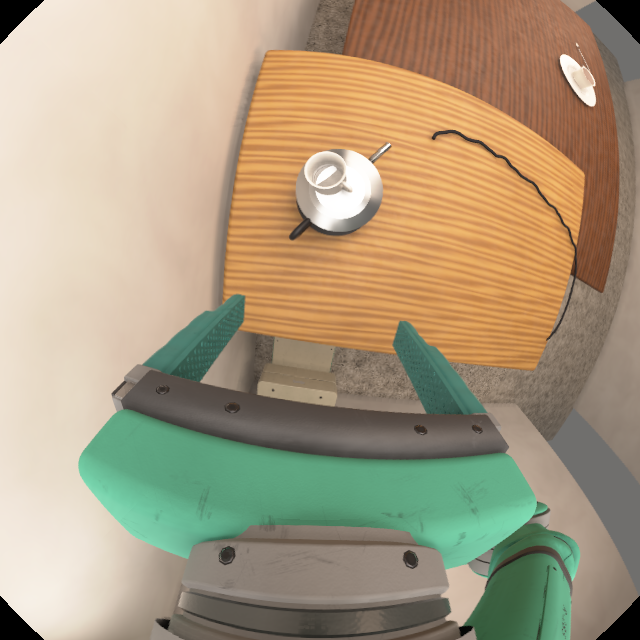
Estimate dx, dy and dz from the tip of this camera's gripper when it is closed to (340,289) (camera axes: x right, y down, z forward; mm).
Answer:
(62, -95, 570)

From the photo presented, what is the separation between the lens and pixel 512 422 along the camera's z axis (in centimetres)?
164.8

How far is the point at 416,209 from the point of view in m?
0.682

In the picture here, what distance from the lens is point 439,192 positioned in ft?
2.158

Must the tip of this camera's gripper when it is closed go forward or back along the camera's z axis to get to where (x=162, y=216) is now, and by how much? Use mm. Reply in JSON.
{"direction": "forward", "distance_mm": 204}

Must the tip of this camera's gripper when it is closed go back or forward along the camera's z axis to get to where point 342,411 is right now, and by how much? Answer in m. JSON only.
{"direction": "back", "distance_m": 0.132}

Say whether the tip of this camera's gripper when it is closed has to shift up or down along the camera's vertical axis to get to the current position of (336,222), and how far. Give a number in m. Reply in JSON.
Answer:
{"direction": "up", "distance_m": 0.210}

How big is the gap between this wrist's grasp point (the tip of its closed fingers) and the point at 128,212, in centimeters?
37.6

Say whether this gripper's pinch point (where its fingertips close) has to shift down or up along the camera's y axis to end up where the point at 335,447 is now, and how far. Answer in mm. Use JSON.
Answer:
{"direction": "down", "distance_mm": 33}

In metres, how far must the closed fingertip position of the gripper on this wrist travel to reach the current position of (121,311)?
0.371

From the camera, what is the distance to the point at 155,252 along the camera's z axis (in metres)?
0.421

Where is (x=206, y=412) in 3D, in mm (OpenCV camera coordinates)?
(-32, 26, 64)

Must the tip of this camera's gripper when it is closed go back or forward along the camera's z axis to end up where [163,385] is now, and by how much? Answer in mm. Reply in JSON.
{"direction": "back", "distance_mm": 139}

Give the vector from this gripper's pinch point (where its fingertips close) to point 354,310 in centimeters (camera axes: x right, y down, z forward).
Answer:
(10.8, -3.1, 59.4)

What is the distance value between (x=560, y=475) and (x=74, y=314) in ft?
8.387

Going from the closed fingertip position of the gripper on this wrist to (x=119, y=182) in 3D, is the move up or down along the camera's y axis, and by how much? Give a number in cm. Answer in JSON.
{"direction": "up", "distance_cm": 21.1}

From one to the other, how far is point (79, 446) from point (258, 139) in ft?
2.771

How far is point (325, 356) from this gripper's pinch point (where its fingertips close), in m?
1.287

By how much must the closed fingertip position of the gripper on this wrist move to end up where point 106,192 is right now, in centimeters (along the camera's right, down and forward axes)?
(-31.1, -18.6, 3.5)

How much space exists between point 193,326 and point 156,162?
1.375ft
